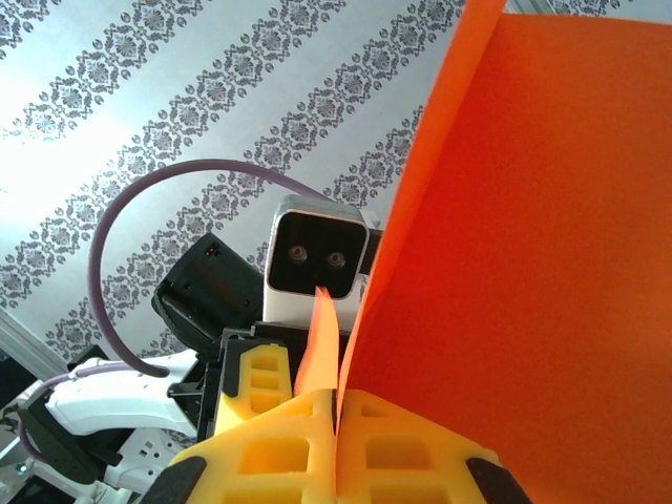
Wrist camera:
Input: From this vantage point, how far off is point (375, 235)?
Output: around 195 millimetres
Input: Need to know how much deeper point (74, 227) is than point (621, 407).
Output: around 543 millimetres
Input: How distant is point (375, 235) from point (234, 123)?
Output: around 567 millimetres
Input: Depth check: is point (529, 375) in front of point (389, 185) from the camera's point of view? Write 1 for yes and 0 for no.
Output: 1
